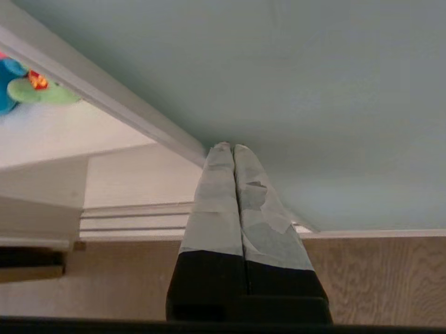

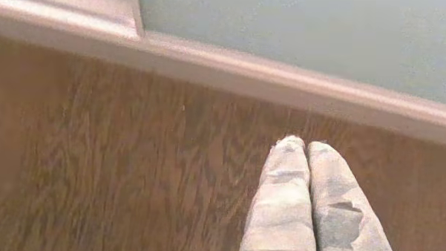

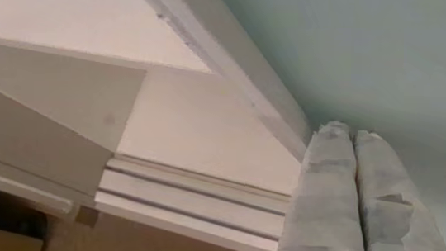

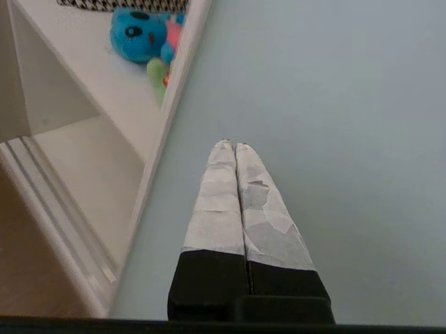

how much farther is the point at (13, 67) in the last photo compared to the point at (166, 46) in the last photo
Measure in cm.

About 16.8 cm.

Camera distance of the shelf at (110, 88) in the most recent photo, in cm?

I'd estimate 53.7 cm.

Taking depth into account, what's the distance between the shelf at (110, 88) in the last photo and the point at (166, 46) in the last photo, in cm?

It comes to 14.2 cm.

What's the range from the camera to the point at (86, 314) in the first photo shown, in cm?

Looks like 100.2 cm.

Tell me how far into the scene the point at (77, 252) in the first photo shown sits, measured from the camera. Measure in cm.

108.7 cm.

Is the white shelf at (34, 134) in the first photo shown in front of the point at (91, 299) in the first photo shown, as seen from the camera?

Yes.

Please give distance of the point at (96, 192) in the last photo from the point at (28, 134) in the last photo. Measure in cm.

Approximately 30.9 cm.

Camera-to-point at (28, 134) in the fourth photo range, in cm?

Roughly 94.3 cm.

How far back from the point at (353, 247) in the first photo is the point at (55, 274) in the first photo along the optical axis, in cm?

The gap is 24.4 cm.

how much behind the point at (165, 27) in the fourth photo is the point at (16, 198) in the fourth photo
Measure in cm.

It's 30.2 cm farther away.

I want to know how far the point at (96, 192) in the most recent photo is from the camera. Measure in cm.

Roughly 91.9 cm.

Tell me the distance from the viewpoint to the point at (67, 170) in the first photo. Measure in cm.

The depth is 97.2 cm.

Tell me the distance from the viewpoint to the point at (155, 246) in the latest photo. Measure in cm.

Estimated at 35.1 cm.

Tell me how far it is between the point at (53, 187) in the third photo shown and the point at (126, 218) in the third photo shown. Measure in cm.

About 14.9 cm apart.

